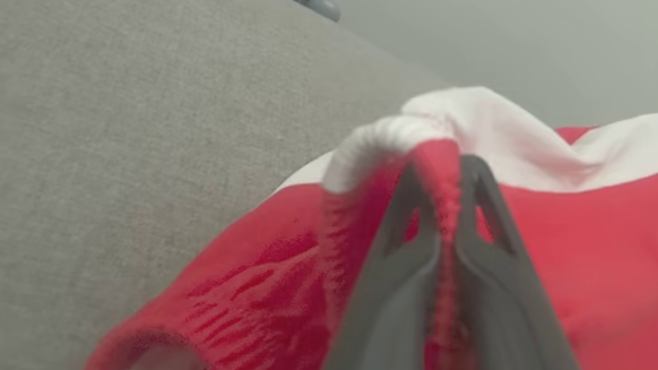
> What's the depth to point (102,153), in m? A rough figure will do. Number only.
0.20
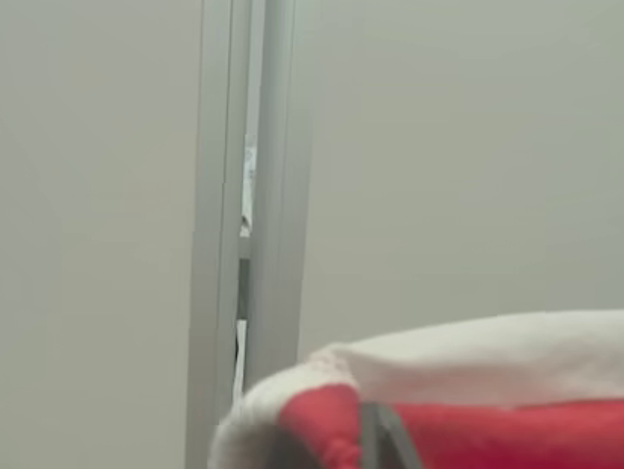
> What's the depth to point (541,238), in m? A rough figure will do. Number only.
0.57
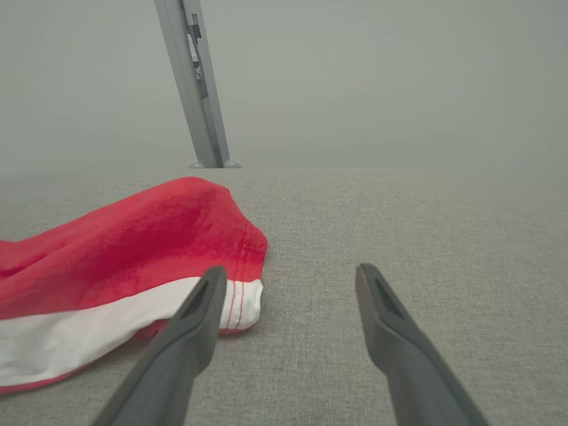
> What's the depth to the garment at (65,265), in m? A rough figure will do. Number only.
0.18
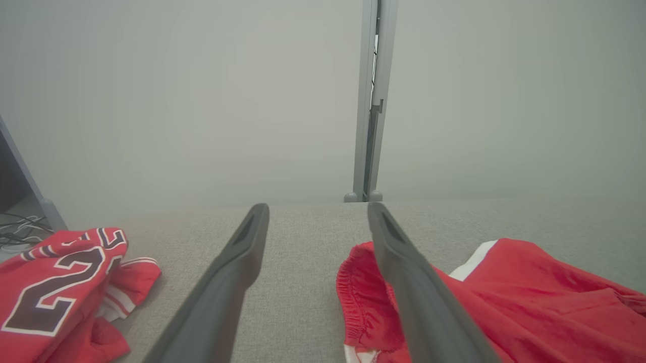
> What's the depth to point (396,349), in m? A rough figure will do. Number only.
0.19
